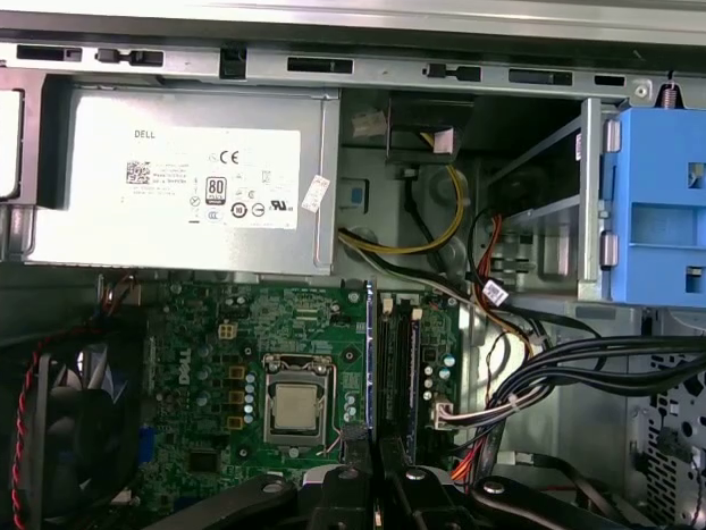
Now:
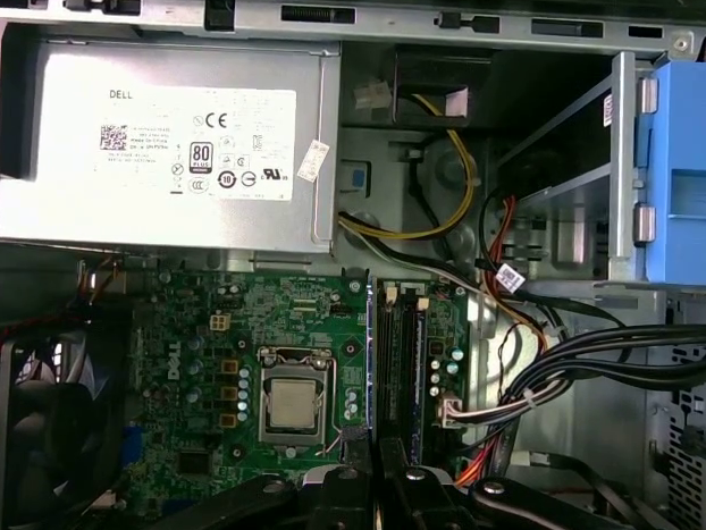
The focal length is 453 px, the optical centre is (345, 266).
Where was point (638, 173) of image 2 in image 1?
[604, 204]
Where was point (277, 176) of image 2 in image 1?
[283, 207]
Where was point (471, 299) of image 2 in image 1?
[462, 308]
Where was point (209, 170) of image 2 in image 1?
[223, 202]
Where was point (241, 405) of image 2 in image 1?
[247, 408]
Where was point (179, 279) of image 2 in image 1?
[189, 290]
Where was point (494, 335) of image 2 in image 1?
[484, 342]
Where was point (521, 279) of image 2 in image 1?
[505, 294]
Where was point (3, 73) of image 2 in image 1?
[43, 117]
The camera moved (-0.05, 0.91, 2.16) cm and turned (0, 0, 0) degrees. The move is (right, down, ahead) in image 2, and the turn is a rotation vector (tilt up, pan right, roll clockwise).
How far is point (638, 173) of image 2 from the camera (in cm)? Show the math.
Match in image 1: (604, 204)
Lens distortion: small
With the camera's turn undone = (604, 204) rotated by (0, 0, 0) degrees = (604, 204)
Disparity in x = 604 - 638 = -34 px
Pixels from centre = 604 - 345 = 259 px
Depth = (focal length * move right - pixels from centre * move ahead) / disparity = (453 * (-0.05) - 259 * 2.16) / (-34) = (-22.65 - 559.44) / (-34) = -582.09 / (-34) = 17.1 cm
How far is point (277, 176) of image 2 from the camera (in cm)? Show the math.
Match in image 1: (283, 207)
Lens distortion: small
With the camera's turn undone = (283, 207) rotated by (0, 0, 0) degrees = (283, 207)
Disparity in y = 207 - 176 = 31 px
Pixels from centre = 207 - 266 = -59 px
Depth = (focal length * move down - pixels from centre * move ahead) / disparity = (453 * 0.91 - (-59) * 2.16) / 31 = (412.23 - (-127.44)) / 31 = 539.67 / 31 = 17.4 cm
